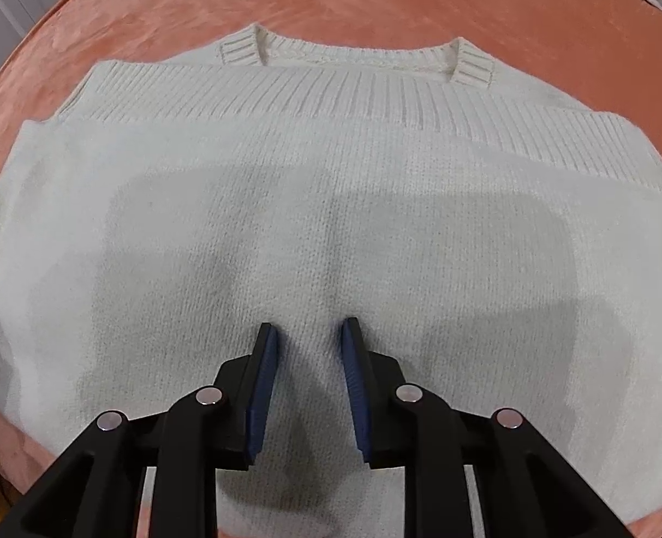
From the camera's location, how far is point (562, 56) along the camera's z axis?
0.196 meters

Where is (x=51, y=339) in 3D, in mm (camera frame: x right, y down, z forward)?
(-124, 35, 111)

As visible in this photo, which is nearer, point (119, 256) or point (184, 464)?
point (184, 464)

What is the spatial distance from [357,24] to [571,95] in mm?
173

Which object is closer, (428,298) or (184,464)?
(184,464)

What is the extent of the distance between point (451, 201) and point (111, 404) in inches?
6.07

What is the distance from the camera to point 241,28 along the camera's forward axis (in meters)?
0.205

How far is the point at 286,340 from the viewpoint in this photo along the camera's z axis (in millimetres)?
109

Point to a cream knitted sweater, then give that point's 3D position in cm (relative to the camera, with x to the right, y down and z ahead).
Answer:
(310, 197), at (-0.8, -2.7, 12.4)

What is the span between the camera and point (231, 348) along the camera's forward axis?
0.354ft

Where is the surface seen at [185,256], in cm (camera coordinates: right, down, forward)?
(-5.4, -0.4, 11.8)

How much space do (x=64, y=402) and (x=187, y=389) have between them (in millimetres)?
67

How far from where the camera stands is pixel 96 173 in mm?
138

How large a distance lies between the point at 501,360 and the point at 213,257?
4.30 inches

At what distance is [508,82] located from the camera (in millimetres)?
157

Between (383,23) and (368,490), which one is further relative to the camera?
(383,23)

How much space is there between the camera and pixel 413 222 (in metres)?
0.120

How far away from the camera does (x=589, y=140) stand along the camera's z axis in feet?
0.452
